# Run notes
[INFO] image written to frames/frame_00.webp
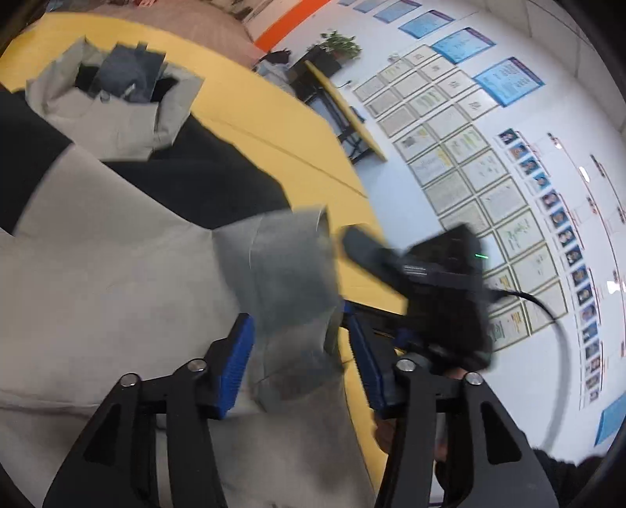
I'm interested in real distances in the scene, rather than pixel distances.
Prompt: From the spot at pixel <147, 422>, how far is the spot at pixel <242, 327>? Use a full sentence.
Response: Taking depth into account, the spot at pixel <147, 422> and the spot at pixel <242, 327> are 0.062 m apart.

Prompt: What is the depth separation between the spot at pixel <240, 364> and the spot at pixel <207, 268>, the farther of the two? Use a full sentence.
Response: The distance from the camera to the spot at pixel <207, 268> minus the distance to the spot at pixel <240, 364> comes out to 0.100 m.

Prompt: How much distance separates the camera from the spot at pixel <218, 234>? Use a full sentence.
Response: The distance from the camera to the spot at pixel <218, 234> is 0.203 m.

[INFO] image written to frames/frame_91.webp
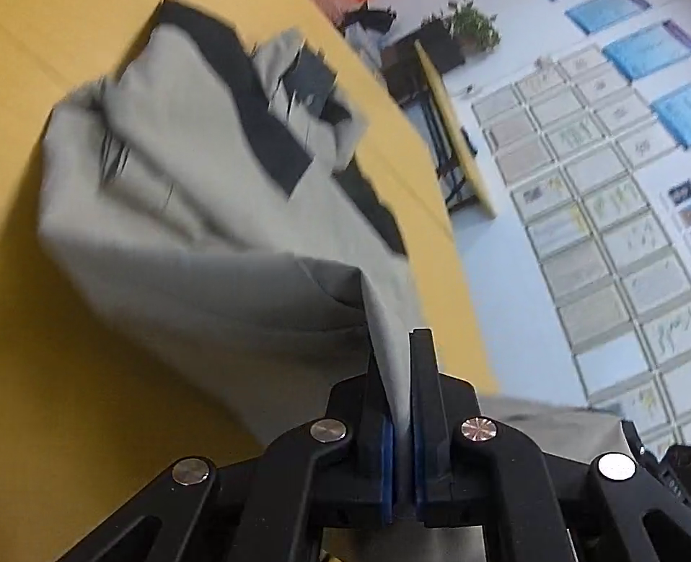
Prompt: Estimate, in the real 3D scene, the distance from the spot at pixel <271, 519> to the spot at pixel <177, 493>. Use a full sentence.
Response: The spot at pixel <177, 493> lies at a distance from the spot at pixel <271, 519> of about 0.021 m.

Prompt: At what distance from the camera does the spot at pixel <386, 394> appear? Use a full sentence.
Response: The distance between the camera and the spot at pixel <386, 394> comes out to 0.101 m.

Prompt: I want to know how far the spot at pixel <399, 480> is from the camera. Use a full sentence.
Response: In this image, the depth of the spot at pixel <399, 480> is roughly 0.089 m.

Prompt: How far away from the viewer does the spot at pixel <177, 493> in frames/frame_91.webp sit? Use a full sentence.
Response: Seen from the camera, the spot at pixel <177, 493> in frames/frame_91.webp lies at a depth of 0.075 m.

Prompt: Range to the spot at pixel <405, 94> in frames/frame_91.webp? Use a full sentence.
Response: The spot at pixel <405, 94> in frames/frame_91.webp is at a depth of 2.853 m.

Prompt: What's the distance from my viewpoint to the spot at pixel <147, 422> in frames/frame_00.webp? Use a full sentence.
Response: Measured from the camera, the spot at pixel <147, 422> in frames/frame_00.webp is 0.056 m away.

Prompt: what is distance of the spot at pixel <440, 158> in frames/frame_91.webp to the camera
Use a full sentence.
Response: From the lens, the spot at pixel <440, 158> in frames/frame_91.webp is about 2.531 m away.

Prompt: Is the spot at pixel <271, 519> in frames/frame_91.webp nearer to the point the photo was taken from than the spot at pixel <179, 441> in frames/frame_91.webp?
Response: yes

